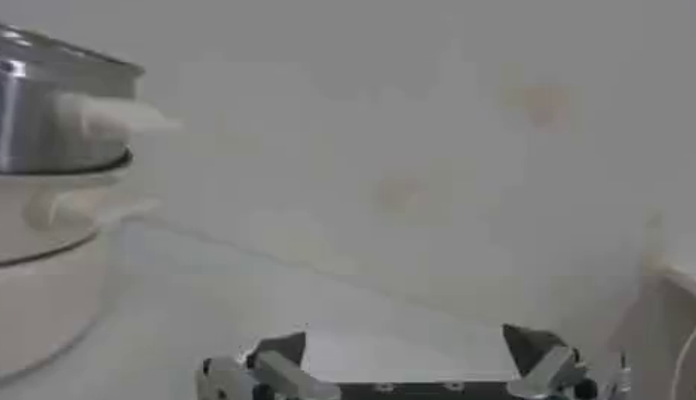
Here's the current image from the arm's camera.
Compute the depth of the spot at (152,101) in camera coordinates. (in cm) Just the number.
67.9

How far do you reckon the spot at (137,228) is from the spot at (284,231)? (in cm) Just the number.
19.7

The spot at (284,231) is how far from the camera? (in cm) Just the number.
68.8

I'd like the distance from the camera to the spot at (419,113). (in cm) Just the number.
63.6

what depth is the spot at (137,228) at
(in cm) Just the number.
67.7

